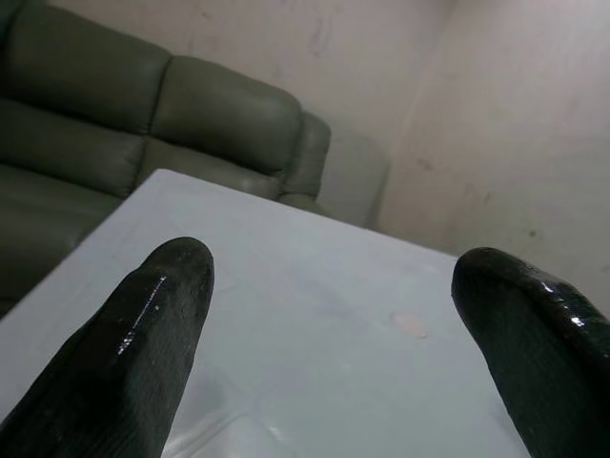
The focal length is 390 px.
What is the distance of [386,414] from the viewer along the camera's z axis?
0.311 metres

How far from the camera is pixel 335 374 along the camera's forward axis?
33.6 cm

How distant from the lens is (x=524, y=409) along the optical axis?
2.97 inches

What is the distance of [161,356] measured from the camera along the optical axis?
0.069m

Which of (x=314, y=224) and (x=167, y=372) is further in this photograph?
(x=314, y=224)

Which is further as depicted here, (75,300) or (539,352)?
(75,300)

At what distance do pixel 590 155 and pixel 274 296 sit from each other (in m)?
0.851

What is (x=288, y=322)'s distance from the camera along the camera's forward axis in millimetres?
387

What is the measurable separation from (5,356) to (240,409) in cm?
14.8

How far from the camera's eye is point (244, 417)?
25.6 cm

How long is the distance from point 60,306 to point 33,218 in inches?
29.83

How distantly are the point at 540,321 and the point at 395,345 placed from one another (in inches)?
14.72

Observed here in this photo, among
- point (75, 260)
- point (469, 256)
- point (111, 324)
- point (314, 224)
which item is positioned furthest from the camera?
point (314, 224)

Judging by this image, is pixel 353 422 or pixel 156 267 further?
pixel 353 422

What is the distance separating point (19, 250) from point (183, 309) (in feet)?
3.234

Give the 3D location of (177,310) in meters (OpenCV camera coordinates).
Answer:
(-0.026, 0.016, 0.075)

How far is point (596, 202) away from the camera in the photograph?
838 millimetres

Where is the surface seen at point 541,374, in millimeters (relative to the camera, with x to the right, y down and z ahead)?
(43, 26, 70)

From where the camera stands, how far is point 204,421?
0.792 feet

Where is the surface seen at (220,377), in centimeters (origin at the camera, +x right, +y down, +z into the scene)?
(-6.5, 10.7, 28.2)

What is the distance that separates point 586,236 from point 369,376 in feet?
2.473

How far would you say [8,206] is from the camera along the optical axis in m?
0.894

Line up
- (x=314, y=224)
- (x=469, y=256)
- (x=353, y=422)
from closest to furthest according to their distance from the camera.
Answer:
(x=469, y=256) → (x=353, y=422) → (x=314, y=224)
